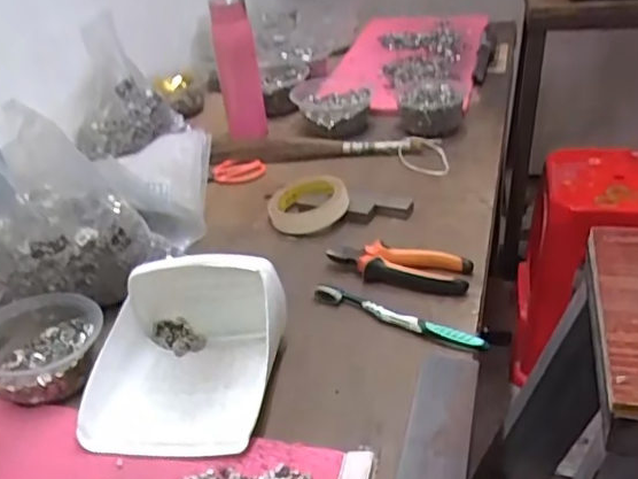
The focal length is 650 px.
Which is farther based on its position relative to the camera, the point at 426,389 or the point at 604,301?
the point at 604,301

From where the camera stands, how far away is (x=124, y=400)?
55.1 centimetres

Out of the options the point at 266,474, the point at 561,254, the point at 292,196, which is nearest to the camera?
the point at 266,474

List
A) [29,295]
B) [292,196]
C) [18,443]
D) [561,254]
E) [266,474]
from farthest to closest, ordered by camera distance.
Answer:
[561,254] > [292,196] > [29,295] > [18,443] > [266,474]

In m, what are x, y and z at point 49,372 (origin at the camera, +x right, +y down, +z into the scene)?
(-0.228, 0.113, 0.551)

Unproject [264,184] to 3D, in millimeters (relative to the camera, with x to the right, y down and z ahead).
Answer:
(-79, -80, 946)

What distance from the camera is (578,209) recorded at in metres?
1.300

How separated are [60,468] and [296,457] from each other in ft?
0.594

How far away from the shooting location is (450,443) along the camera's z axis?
1.602 ft

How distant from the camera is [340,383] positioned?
22.45 inches

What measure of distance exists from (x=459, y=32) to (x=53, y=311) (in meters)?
1.223

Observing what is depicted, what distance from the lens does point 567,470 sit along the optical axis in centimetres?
105.6

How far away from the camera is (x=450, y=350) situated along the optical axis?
1.908 ft

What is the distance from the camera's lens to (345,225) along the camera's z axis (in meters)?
0.794

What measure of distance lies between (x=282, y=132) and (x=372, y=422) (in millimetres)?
590

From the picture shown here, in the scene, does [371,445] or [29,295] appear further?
[29,295]

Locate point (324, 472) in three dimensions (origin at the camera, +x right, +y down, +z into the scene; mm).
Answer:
(4, 171, 474)

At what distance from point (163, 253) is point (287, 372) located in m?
0.212

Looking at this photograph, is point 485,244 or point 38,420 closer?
point 38,420

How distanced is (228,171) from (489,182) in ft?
1.210

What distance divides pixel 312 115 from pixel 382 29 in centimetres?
49.3

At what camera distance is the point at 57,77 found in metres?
0.939

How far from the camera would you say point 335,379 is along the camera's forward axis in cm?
57.3
